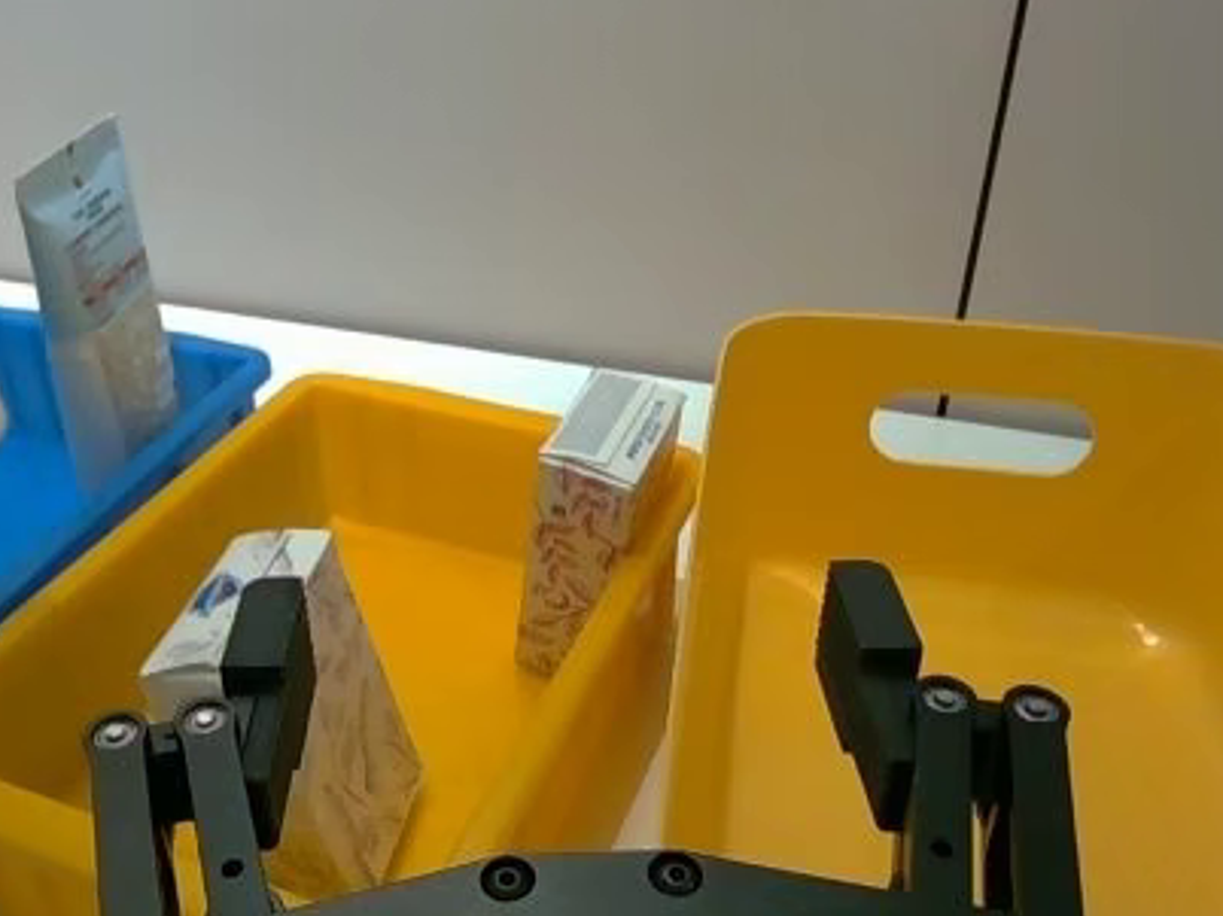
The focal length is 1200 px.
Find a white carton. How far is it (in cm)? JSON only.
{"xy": [606, 454], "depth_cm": 38.9}
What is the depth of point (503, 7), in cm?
57.9
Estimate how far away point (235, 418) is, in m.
0.509
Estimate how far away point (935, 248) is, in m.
0.578
